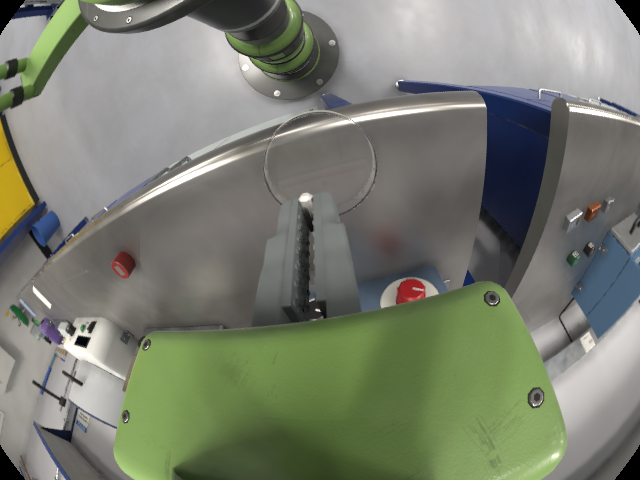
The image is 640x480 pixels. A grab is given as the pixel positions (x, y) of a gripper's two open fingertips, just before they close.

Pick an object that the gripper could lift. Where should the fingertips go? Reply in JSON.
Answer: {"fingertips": [[111, 248], [140, 273]]}

